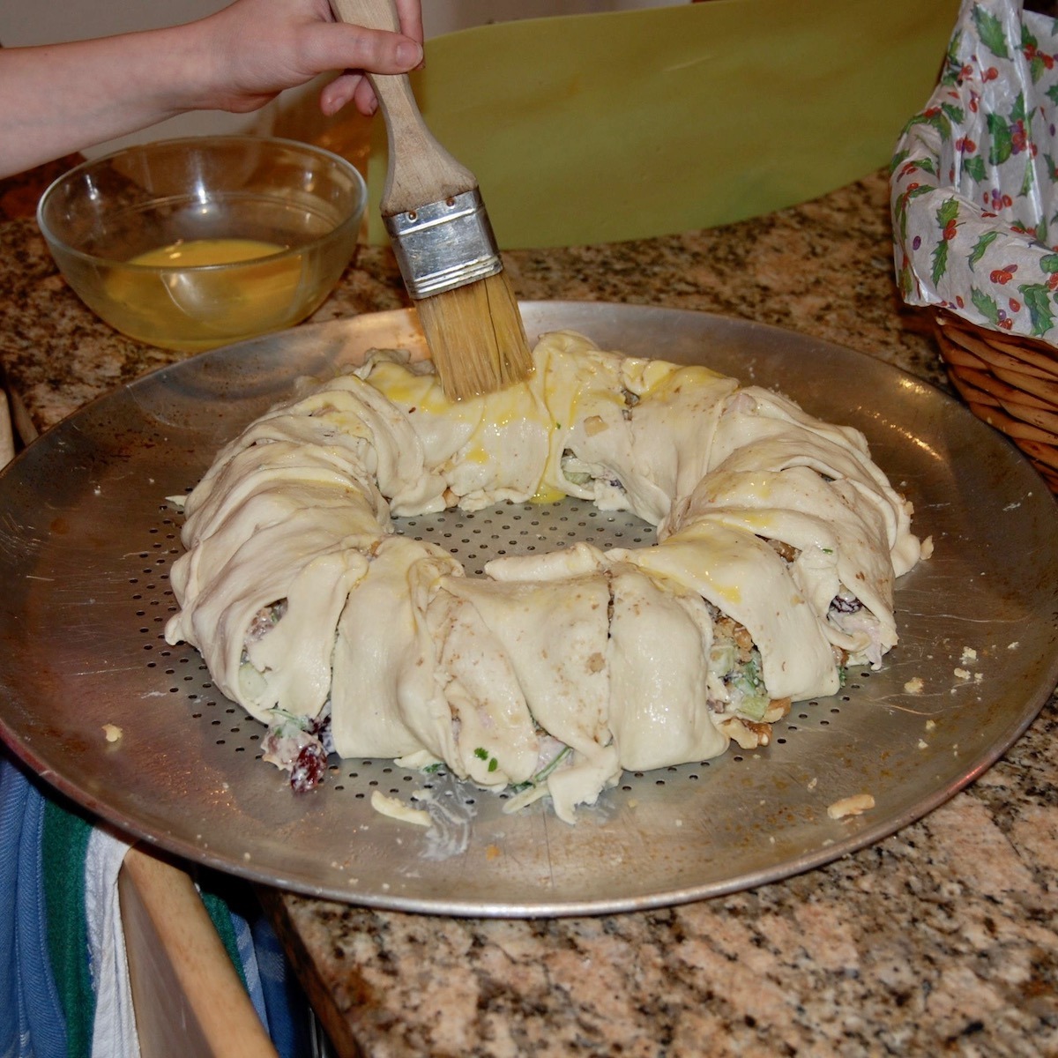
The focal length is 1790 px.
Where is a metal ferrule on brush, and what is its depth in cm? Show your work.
Position in the image: (444, 244)
Edges: (397, 259), (491, 229)
Apparent span = √((491 − 397)² + (259 − 229)²) = 99 px
Actual span ≈ 3.9 cm
Distance from the camera = focal length × actual span / apparent span = 1790 × 3.9 / 99 = 70.5 cm
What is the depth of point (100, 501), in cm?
73.9
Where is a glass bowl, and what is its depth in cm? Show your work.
Position in the image: (205, 237)
Edges: (49, 247), (358, 224)
Apparent span = √((358 − 49)² + (247 − 224)²) = 310 px
Actual span ≈ 15.0 cm
Distance from the camera = focal length × actual span / apparent span = 1790 × 15.0 / 310 = 86.6 cm
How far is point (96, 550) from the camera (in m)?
0.718
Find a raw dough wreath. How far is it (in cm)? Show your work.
Position in the image: (541, 617)
Edges: (176, 591), (917, 554)
Apparent span = √((917 − 176)² + (591 − 554)²) = 742 px
Actual span ≈ 26.8 cm
Distance from the camera = focal length × actual span / apparent span = 1790 × 26.8 / 742 = 64.7 cm
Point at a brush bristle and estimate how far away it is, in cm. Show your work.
Position in the image: (476, 337)
Edges: (465, 284), (488, 392)
Apparent span = √((488 − 465)² + (392 − 284)²) = 110 px
Actual span ≈ 4.5 cm
Distance from the camera = focal length × actual span / apparent span = 1790 × 4.5 / 110 = 73.2 cm
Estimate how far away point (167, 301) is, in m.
0.806
